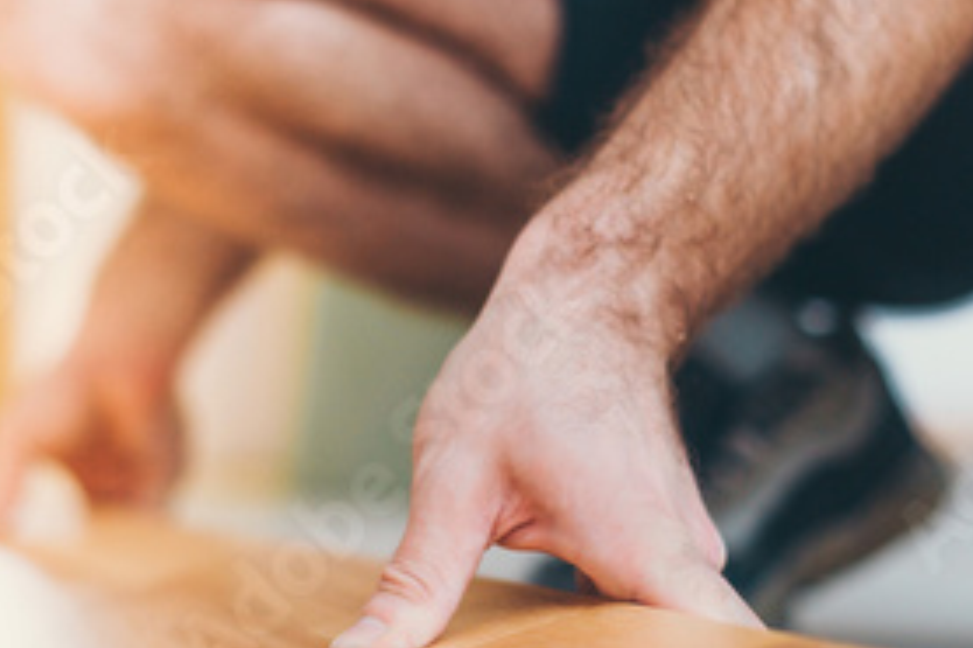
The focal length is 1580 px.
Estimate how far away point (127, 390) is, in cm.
81.0
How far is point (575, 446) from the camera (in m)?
0.435
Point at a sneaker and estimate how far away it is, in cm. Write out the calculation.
Location: (796, 453)
Endpoints: (764, 299), (820, 579)
Size in the image = sqrt((820 - 764)^2 + (579 - 299)^2) = 286 px
Physical size ≈ 12.5 cm
Distance = focal length * physical size / size in the image = 1580 * 12.5 / 286 = 69.1 cm
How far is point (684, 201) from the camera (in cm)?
48.2
